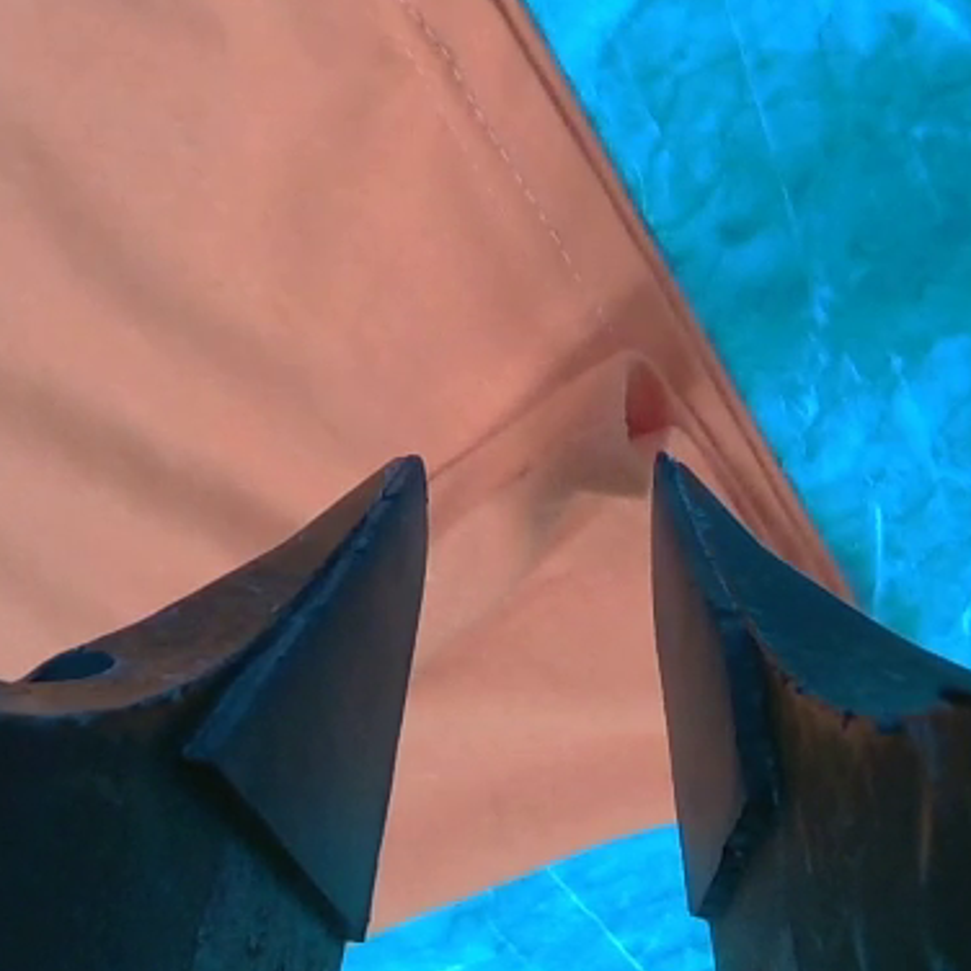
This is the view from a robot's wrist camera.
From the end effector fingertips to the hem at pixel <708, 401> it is 1.9 inches.
